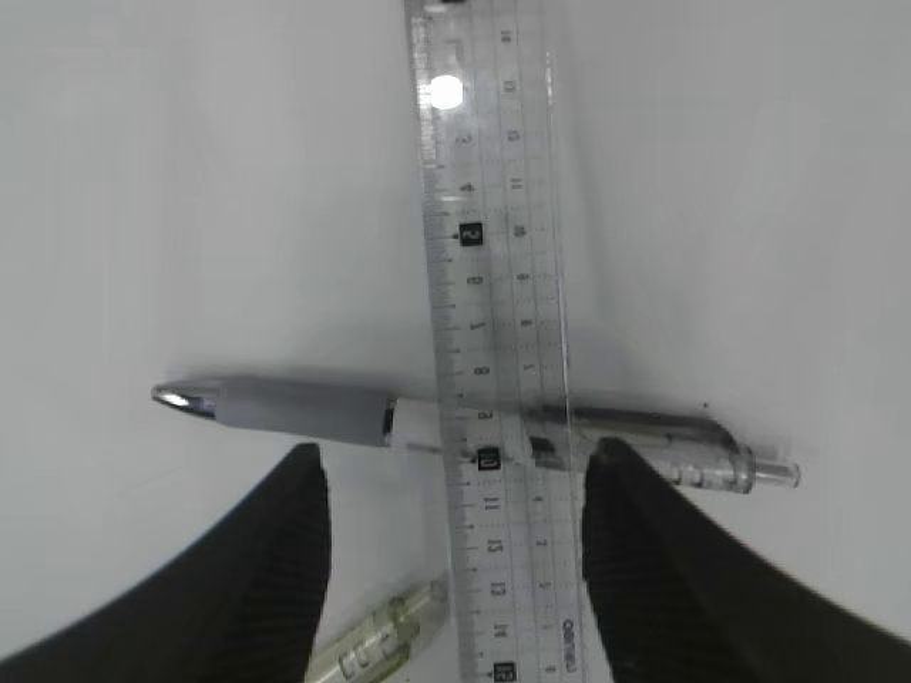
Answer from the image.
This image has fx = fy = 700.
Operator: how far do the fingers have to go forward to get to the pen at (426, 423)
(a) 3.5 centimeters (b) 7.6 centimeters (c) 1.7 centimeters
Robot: a
